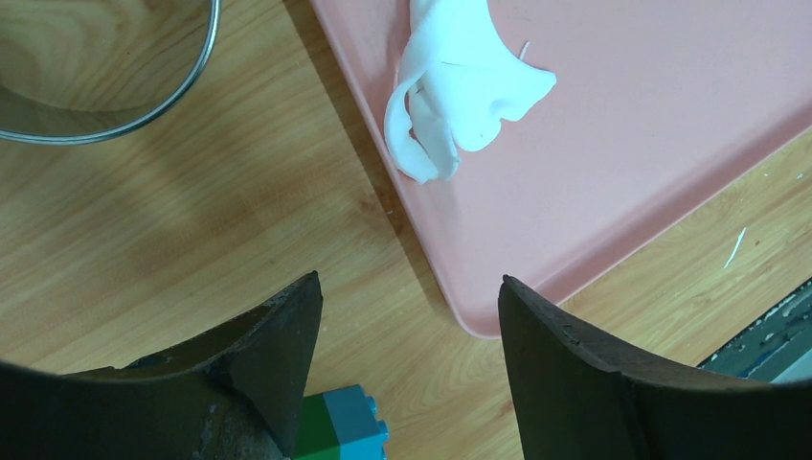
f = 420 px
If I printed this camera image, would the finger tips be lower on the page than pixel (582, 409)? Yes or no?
No

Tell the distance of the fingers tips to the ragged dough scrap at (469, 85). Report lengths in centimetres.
7.7 centimetres

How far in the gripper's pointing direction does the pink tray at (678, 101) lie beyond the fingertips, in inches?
4.4 inches

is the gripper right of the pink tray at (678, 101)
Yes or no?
No

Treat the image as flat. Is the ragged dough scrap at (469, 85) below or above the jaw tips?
Above

